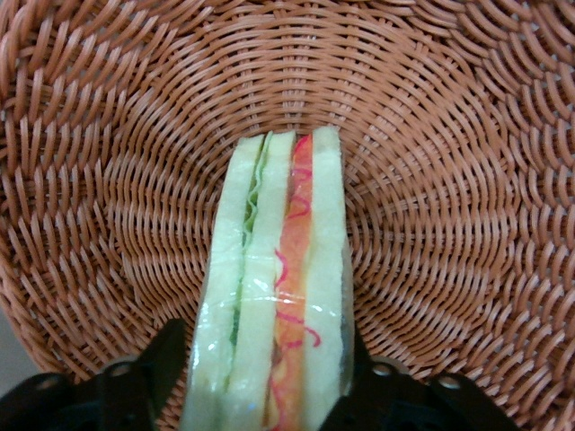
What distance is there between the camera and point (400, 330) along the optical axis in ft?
0.626

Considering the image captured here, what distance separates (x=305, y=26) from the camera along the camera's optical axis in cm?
15.8

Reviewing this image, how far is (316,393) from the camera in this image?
107 millimetres

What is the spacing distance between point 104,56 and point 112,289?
0.414 feet

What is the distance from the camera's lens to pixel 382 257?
18.2 cm

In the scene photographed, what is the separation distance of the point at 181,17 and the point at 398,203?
5.22 inches

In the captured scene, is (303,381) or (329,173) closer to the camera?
(303,381)

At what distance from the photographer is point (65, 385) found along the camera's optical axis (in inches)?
4.15

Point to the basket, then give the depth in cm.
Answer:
(432,180), 16.7 cm

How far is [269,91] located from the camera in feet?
0.548

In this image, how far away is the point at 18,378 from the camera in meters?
0.253

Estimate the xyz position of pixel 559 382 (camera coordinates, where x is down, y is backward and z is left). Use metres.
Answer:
(0.070, -0.151, -0.117)

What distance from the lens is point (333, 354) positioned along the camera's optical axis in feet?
0.365

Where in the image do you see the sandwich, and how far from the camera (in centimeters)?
[280, 259], 12.1 centimeters

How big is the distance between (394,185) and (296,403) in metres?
0.109

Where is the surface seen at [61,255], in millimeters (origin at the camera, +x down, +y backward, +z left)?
(19, -185, 122)

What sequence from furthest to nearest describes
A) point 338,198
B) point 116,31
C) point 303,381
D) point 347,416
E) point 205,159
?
point 205,159 → point 116,31 → point 338,198 → point 303,381 → point 347,416

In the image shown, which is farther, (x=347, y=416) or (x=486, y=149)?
(x=486, y=149)

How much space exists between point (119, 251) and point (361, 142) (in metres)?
0.151
